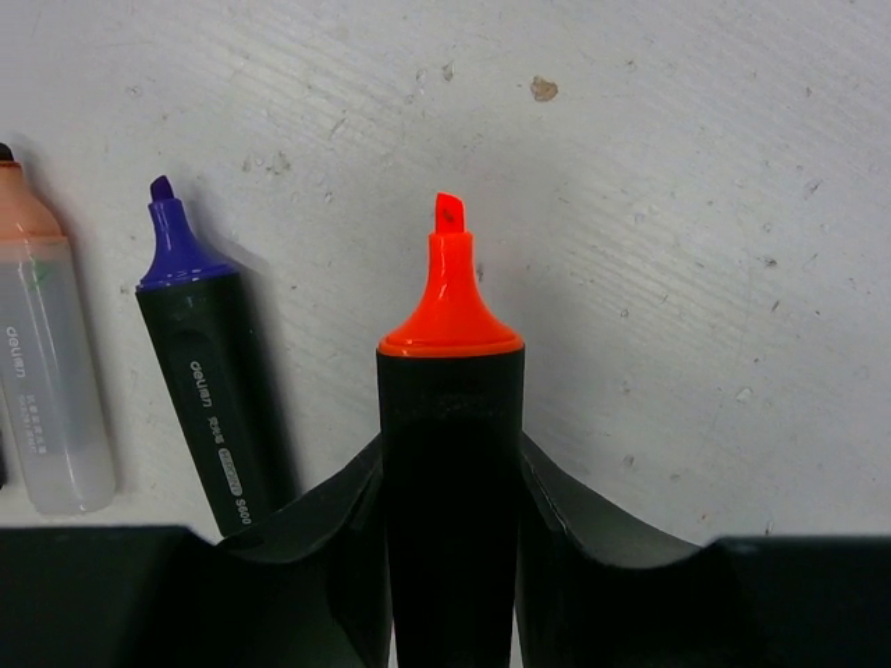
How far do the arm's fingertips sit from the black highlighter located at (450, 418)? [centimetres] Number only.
4.9
